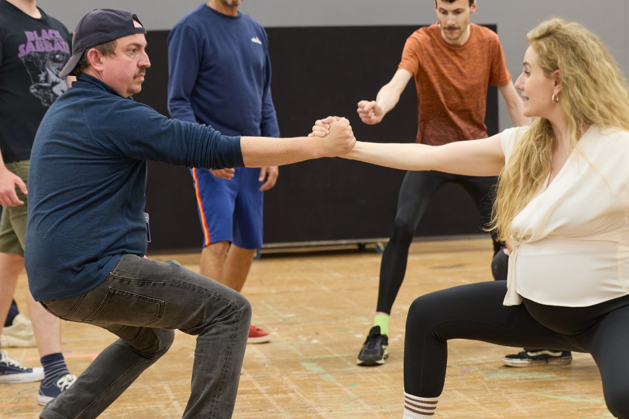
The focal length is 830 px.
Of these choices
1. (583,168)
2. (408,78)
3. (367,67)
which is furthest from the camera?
(367,67)

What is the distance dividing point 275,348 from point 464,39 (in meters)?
1.80

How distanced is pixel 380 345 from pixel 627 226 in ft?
5.75

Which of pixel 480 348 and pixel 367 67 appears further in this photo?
pixel 367 67

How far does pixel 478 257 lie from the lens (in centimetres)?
669

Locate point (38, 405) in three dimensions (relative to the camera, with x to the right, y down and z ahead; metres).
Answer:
(-1.11, 0.79, 3.37)

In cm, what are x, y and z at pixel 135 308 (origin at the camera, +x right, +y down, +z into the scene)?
(-52, 29, 245)

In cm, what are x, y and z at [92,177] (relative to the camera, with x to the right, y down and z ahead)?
(-65, -9, 243)

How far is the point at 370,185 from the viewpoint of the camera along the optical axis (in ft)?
22.9

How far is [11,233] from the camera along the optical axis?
11.5 feet

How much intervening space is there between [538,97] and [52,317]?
7.12 feet

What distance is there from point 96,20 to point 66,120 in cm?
31

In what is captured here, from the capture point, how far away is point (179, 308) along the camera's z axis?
8.11ft

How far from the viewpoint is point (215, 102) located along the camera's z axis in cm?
401

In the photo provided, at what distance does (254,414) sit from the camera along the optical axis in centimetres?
316

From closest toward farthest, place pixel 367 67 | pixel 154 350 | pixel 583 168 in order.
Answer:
pixel 583 168 → pixel 154 350 → pixel 367 67

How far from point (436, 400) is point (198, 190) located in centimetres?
187

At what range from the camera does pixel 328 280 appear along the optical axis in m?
5.92

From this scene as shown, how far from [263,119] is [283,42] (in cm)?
260

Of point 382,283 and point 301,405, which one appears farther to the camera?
point 382,283

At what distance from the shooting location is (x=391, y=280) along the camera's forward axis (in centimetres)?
393

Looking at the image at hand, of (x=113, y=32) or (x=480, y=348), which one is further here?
(x=480, y=348)

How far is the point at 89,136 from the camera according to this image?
7.95 ft
